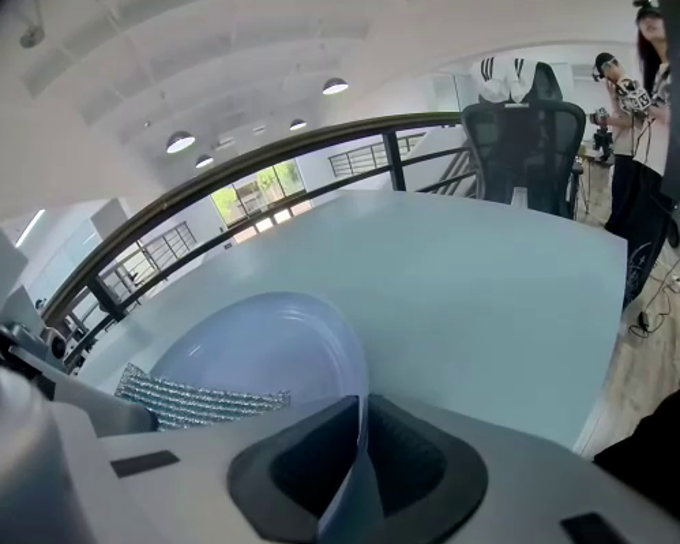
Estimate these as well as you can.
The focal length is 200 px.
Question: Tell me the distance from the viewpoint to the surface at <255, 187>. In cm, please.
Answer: around 636.7 cm

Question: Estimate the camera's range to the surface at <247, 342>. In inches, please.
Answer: around 8.0 in

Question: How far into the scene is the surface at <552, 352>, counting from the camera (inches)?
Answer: around 4.1 in

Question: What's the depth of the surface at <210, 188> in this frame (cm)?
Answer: around 67.4 cm

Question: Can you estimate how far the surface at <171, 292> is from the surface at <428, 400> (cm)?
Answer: around 72.7 cm

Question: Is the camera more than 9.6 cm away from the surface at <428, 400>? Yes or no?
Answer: yes

